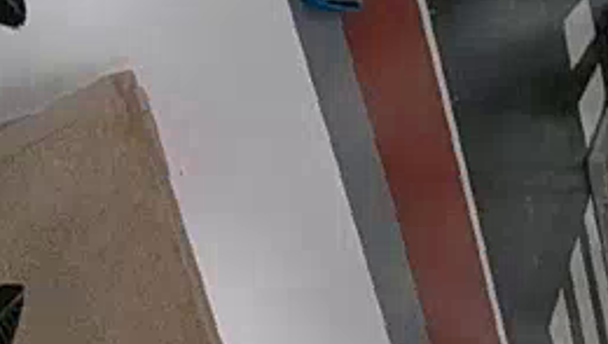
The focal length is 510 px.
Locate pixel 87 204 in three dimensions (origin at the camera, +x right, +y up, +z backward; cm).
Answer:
(-12.3, -1.9, -27.5)

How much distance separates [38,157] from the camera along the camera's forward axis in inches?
9.89

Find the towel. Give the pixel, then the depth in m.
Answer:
(71, 228), 0.266 m

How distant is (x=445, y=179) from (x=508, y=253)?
109.1cm

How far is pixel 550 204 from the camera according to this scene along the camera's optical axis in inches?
184.55

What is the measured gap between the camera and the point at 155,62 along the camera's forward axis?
0.34m

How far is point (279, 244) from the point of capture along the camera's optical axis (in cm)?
43.3

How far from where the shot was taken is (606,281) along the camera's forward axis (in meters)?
6.35

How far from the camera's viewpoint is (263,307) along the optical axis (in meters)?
0.41

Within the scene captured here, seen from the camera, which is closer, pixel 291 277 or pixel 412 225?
pixel 291 277

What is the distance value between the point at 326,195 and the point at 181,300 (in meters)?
0.20

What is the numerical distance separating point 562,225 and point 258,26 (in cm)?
513.4

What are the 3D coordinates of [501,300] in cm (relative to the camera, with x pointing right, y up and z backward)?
(124.3, -82.2, -348.9)

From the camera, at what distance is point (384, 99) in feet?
7.96

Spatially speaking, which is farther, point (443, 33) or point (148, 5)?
point (443, 33)

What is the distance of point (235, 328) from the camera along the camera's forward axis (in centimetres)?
38.4

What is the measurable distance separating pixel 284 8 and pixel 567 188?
5.45 meters
